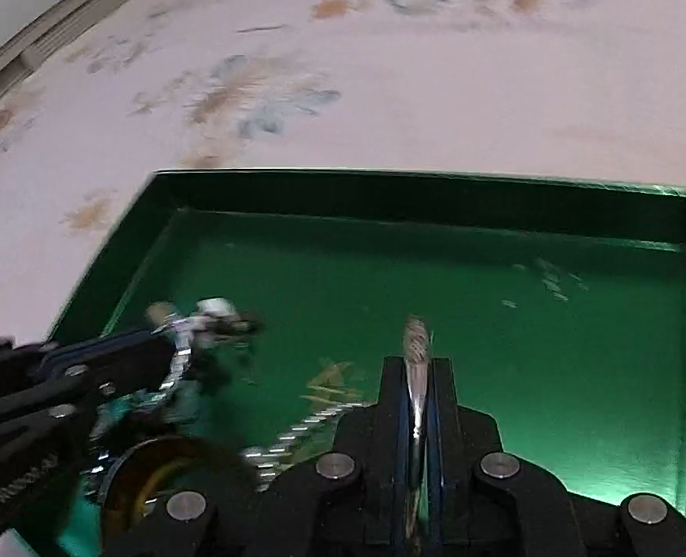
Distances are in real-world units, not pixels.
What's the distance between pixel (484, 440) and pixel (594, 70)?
about 0.290 m
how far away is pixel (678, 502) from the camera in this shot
about 0.117 m
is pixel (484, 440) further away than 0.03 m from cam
yes
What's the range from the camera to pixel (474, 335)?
about 0.184 m
